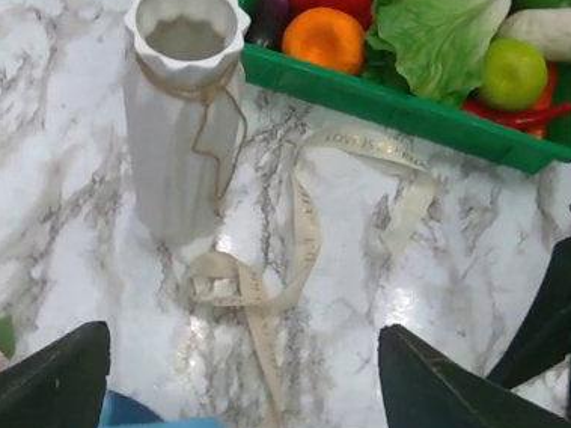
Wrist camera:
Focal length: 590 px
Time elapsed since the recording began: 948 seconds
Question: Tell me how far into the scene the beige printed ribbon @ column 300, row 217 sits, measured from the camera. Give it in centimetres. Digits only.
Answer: 56.1

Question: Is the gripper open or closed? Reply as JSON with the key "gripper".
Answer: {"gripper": "open"}

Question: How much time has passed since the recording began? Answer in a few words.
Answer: 948 seconds

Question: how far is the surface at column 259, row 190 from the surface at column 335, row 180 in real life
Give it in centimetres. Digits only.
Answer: 7.8

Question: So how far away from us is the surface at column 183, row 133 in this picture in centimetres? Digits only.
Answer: 37.9

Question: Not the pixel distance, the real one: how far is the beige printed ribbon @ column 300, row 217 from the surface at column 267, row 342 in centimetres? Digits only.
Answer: 12.4

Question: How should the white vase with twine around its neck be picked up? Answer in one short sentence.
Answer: Grip it gently but firmly around the body and keep it upright.

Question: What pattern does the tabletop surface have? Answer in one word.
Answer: Marble

